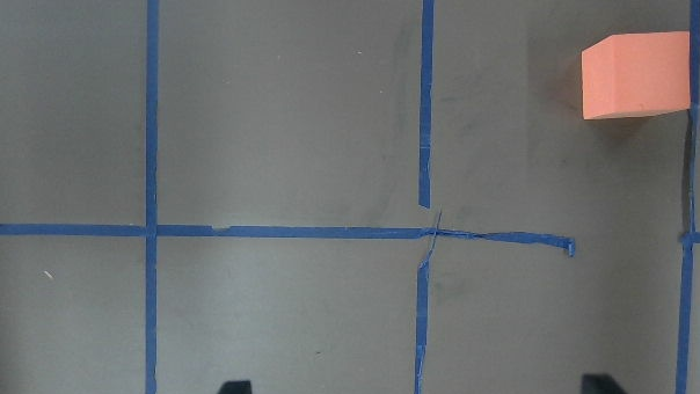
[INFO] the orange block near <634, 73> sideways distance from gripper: 19.0 centimeters right
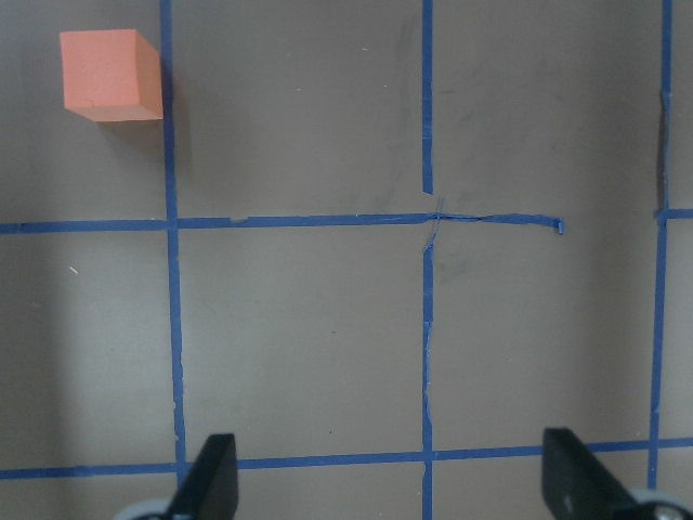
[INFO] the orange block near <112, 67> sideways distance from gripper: 20.5 centimeters left
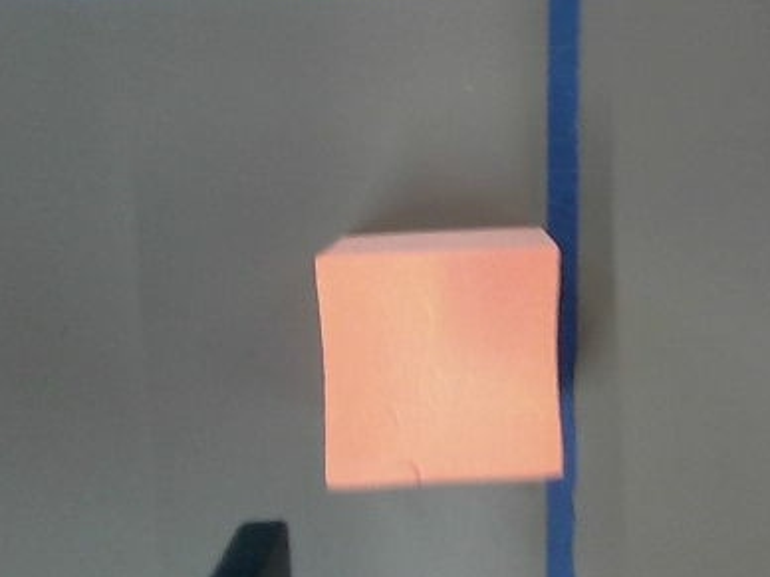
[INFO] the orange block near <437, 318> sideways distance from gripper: 2.7 centimeters left
